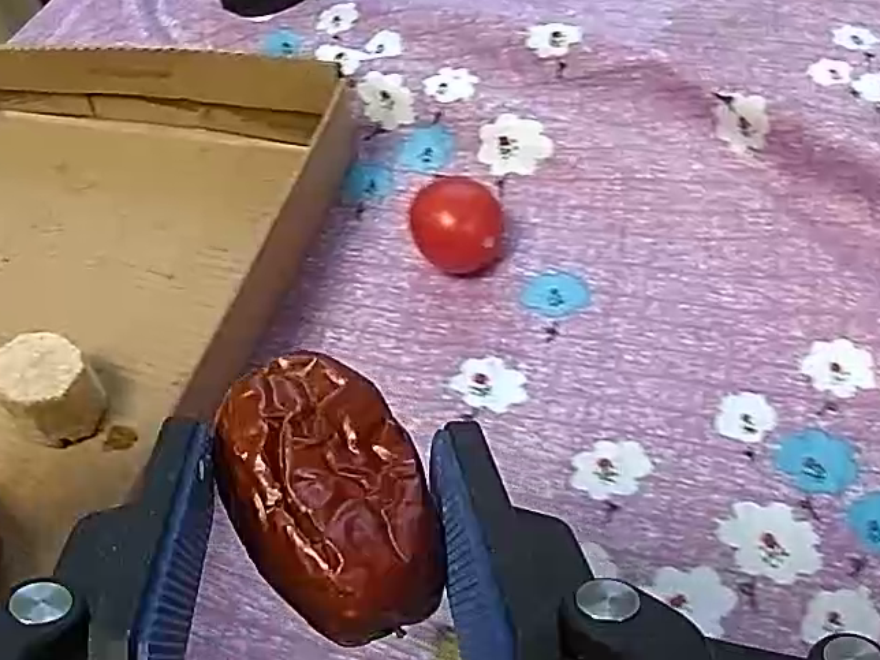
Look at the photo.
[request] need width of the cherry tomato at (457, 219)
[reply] 3.0 cm wide.
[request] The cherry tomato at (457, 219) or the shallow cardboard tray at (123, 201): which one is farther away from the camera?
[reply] The shallow cardboard tray lies farther out.
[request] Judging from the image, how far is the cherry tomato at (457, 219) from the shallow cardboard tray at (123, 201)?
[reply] Around 13.9 cm, point to point.
